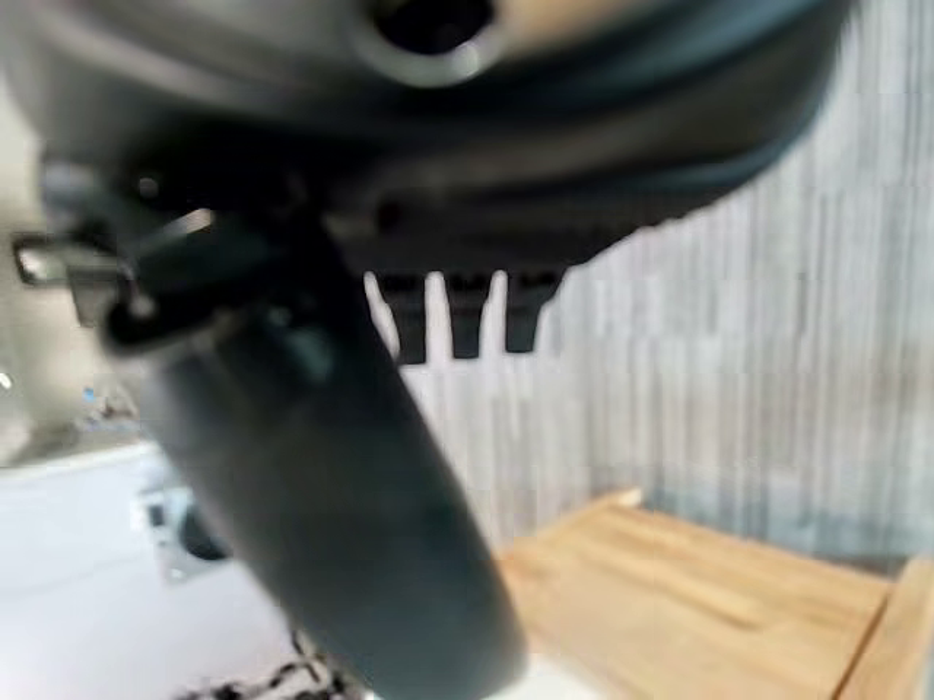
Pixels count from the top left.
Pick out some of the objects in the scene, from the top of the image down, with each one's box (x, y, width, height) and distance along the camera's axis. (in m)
- grey metal device: [0, 0, 854, 700], 0.050 m
- light wooden box: [501, 491, 433, 209], 0.521 m

